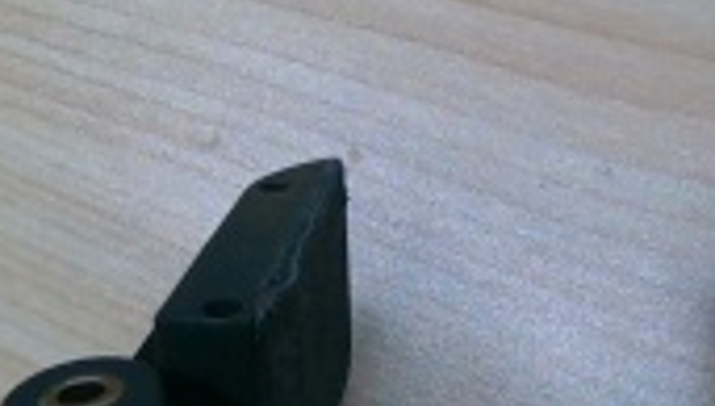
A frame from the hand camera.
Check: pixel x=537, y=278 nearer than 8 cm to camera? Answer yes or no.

no

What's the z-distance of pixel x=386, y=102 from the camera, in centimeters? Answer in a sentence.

The range from the camera to pixel x=386, y=102 is 12.5 cm.

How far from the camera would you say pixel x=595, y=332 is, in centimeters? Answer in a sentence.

The depth of pixel x=595, y=332 is 10.5 cm.

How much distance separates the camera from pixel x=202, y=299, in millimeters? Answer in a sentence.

The camera sees pixel x=202, y=299 at a depth of 71 mm.

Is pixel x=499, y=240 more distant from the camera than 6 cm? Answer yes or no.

yes

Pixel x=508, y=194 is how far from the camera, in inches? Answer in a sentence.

Pixel x=508, y=194 has a depth from the camera of 4.6 in.

